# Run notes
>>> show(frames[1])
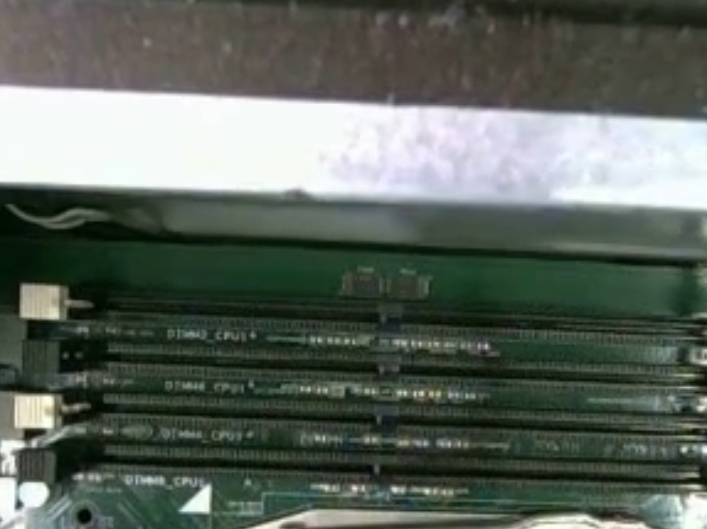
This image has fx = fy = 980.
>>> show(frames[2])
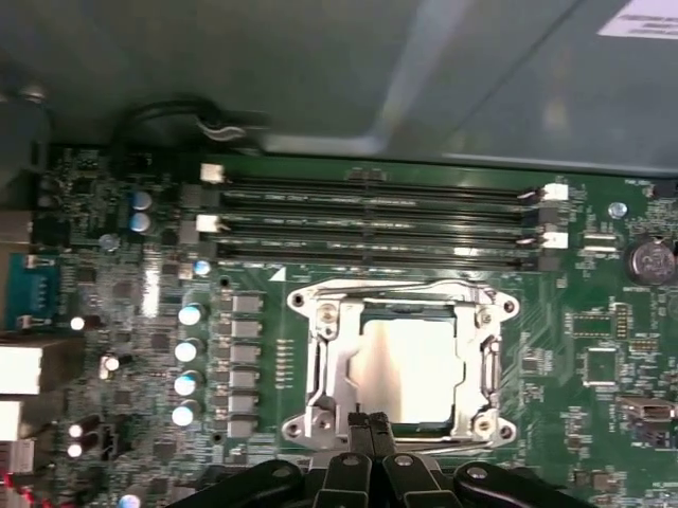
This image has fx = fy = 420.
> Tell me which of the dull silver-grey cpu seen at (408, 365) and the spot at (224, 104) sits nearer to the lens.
the spot at (224, 104)
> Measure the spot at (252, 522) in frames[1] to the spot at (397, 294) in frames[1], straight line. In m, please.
0.056 m
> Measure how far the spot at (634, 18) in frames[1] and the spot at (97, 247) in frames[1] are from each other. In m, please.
0.164 m
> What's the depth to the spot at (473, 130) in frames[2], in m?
0.155 m
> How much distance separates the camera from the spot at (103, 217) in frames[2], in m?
0.179 m
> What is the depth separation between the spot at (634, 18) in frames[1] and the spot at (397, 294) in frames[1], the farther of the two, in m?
0.148 m
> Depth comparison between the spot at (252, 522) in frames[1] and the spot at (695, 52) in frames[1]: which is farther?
the spot at (252, 522) in frames[1]
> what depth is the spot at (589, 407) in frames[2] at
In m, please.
0.190 m
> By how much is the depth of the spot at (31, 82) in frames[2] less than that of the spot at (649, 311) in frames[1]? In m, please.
0.075 m
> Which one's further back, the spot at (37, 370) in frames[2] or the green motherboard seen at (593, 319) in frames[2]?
the green motherboard seen at (593, 319) in frames[2]
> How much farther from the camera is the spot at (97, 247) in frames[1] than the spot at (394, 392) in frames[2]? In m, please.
0.027 m
